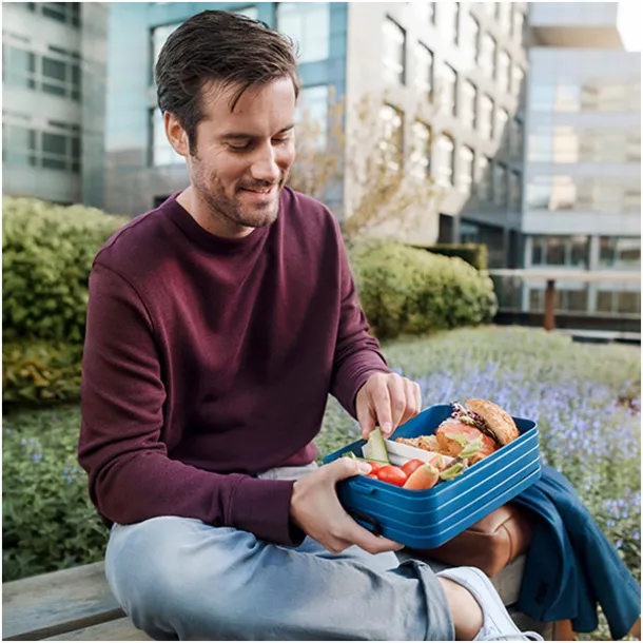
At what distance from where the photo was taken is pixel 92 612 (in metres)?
1.46

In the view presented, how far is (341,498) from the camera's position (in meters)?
1.12

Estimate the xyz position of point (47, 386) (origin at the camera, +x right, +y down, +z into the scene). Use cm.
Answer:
(-113, 27, 327)

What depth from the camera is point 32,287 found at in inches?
128

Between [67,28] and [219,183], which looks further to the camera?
[67,28]

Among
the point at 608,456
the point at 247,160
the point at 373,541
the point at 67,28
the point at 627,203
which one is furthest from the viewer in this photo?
the point at 627,203

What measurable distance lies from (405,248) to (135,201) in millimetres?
1276

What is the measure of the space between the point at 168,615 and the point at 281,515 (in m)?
0.22

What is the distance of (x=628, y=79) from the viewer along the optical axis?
4.05m

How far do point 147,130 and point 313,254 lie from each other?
215 centimetres

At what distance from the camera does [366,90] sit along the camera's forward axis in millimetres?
3500

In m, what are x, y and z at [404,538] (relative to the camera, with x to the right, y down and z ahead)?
(0.11, 0.30, 1.07)

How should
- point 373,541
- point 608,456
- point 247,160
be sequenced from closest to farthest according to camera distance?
point 373,541
point 247,160
point 608,456

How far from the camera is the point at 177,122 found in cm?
134

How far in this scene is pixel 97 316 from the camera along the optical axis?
1271 mm

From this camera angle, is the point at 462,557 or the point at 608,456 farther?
the point at 608,456

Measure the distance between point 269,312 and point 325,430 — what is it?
1.17 m

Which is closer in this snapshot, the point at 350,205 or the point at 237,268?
the point at 237,268

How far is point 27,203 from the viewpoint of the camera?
3293 mm

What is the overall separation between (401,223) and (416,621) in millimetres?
2709

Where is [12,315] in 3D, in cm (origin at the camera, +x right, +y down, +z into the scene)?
(-127, -2, 323)

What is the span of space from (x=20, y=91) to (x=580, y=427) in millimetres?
2574

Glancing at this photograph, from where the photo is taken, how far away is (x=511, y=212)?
13.3 ft
